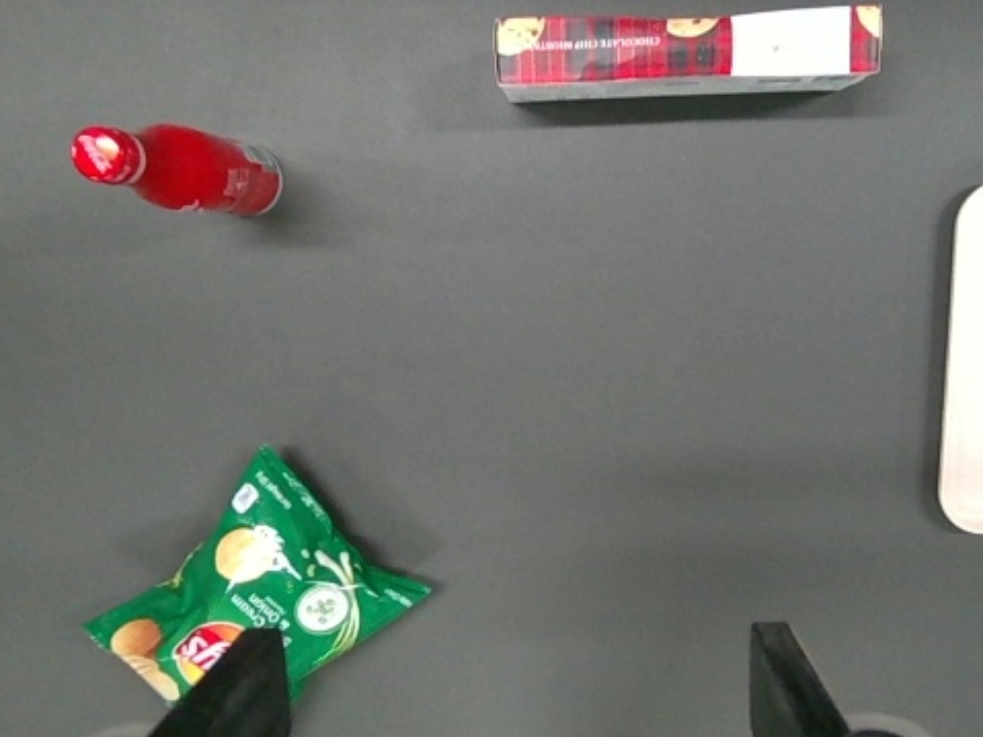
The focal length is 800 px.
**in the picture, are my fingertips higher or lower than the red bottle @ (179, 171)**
The fingertips are lower in the picture.

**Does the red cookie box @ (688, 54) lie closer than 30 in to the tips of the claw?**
yes

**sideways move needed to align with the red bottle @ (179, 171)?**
With respect to the gripper tips, the lateral displacement of the red bottle @ (179, 171) is 0.199 m left.

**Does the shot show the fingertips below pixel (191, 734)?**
No.

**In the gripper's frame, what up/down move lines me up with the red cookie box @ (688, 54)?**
The up/down move of the end effector in its own frame that lines it up with the red cookie box @ (688, 54) is 0.188 m up.

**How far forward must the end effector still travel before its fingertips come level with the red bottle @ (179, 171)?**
Along where the gripper points, the separation between its tips and the red bottle @ (179, 171) is 0.292 m.

